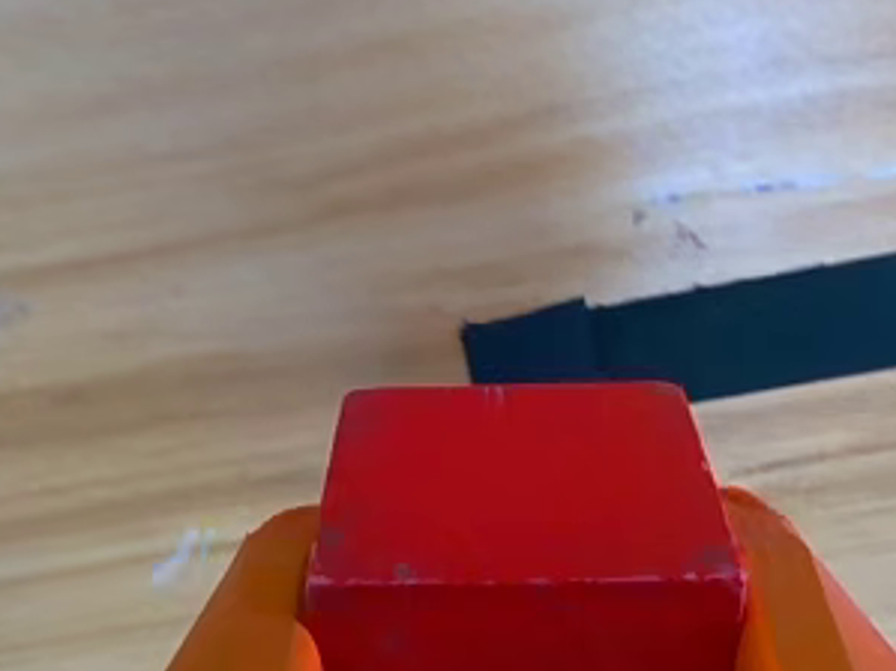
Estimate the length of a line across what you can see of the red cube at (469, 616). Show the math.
Real span ≈ 4.0 cm
Edge pixels: (307, 621), (744, 608)
Apparent span = sqrt((744 - 307)^2 + (621 - 608)^2) = 437 px
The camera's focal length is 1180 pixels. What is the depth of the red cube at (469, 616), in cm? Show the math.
Depth = focal length * real span / apparent span = 1180 * 4.0 / 437 = 10.8 cm
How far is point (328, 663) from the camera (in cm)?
11.1
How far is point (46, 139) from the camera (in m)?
0.17
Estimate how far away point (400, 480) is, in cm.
12.2
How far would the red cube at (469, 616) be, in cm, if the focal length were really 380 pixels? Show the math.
Depth = focal length * real span / apparent span = 380 * 4.0 / 437 = 3.5 cm
